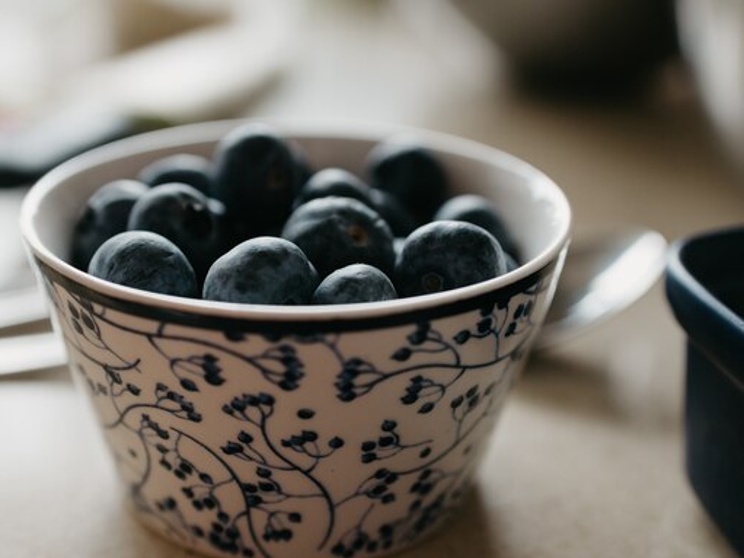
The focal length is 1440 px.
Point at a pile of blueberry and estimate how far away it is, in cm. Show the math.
Location: (290, 229)
Edge pixels: (76, 225), (508, 233)
Size in pixels = sqrt((508 - 76)^2 + (233 - 225)^2) = 432 px
True size: about 7.5 cm
Distance from the camera = focal length * true size / size in pixels = 1440 * 7.5 / 432 = 25.0 cm
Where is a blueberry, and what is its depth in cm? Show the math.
Location: (262, 274)
Edge pixels: (206, 279), (316, 271)
Size in pixels = sqrt((316 - 206)^2 + (279 - 271)^2) = 110 px
True size: about 1.8 cm
Distance from the camera = focal length * true size / size in pixels = 1440 * 1.8 / 110 = 23.6 cm
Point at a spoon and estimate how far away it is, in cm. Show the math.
Location: (602, 280)
Edge pixels: (535, 346), (654, 230)
Size in pixels = sqrt((654 - 535)^2 + (346 - 230)^2) = 166 px
True size: about 3.6 cm
Distance from the camera = focal length * true size / size in pixels = 1440 * 3.6 / 166 = 31.2 cm
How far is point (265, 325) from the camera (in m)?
0.213
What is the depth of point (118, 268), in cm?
23.3
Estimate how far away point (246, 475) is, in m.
0.231
